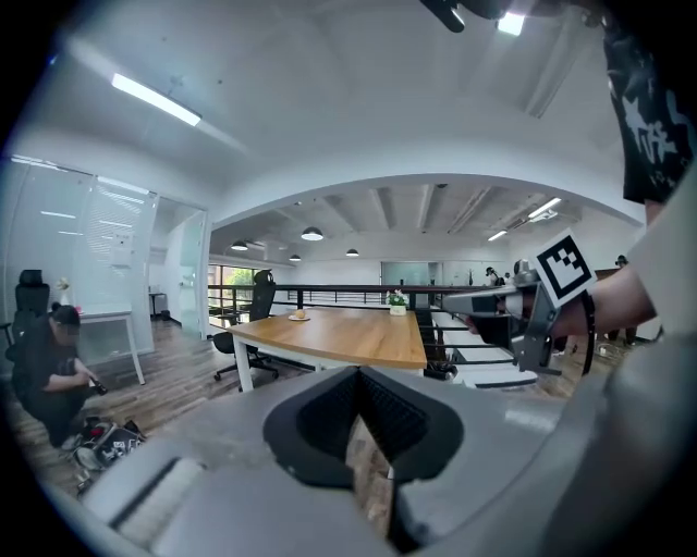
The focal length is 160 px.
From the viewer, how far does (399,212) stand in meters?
5.465

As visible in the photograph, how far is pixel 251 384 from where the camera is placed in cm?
80.4

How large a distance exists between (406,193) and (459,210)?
1994mm

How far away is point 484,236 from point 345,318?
7.309m

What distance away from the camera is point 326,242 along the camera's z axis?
733.7 cm

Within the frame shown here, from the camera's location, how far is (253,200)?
222.7cm

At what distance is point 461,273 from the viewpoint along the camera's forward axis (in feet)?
19.280

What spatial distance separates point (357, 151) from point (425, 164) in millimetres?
818

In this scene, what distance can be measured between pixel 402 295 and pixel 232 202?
3180 mm

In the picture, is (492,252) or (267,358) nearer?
(267,358)

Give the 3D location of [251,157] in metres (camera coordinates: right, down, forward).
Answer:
(-1.839, -2.289, 2.337)

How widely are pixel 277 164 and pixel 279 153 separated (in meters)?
0.221

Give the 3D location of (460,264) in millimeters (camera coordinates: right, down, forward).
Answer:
(4405, -636, 5894)

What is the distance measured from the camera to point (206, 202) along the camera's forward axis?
2.317 m

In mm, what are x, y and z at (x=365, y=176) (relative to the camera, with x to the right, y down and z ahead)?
(165, -1163, 1652)

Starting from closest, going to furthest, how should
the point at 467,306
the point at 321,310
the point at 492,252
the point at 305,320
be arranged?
the point at 467,306, the point at 305,320, the point at 321,310, the point at 492,252

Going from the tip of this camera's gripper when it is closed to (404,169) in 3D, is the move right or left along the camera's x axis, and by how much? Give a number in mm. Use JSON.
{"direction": "right", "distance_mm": 570}

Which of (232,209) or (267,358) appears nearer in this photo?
(267,358)

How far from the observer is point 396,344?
0.654 metres

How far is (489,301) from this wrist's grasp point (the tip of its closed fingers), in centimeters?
15.7

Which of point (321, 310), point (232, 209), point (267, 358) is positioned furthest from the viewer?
point (232, 209)

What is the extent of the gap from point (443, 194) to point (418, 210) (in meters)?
1.278

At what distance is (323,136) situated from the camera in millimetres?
1846

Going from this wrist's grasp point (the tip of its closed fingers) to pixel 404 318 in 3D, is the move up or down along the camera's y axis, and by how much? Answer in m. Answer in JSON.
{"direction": "down", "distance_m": 0.217}

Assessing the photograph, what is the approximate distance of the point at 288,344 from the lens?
25.00 inches

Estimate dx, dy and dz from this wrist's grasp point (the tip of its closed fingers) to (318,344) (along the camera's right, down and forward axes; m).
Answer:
(-0.142, 0.213, 0.544)
